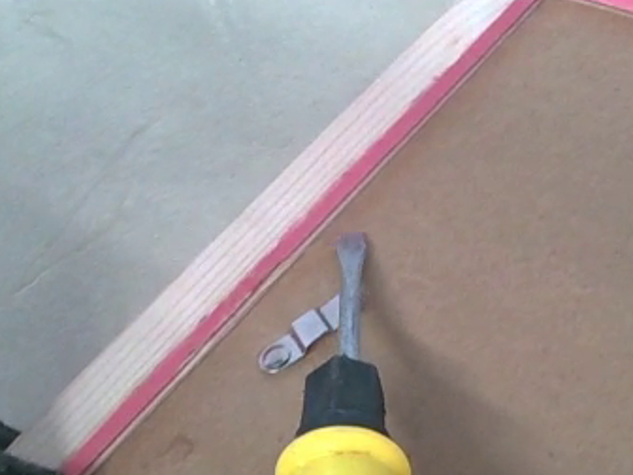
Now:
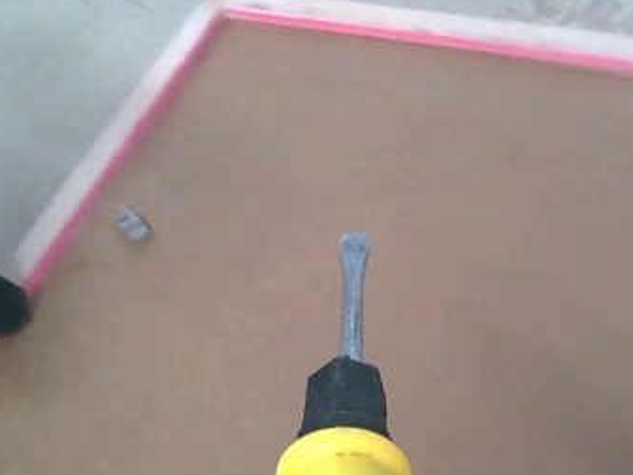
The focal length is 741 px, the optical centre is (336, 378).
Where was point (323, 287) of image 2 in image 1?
out of view
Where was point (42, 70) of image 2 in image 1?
out of view
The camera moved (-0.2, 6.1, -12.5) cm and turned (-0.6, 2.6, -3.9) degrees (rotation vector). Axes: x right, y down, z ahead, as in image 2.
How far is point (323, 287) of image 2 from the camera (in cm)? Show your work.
Match in image 1: out of view, so can't triangulate
Depth ≈ 25.3 cm
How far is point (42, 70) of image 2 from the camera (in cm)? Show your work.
Match in image 1: out of view, so can't triangulate
Depth ≈ 36.1 cm
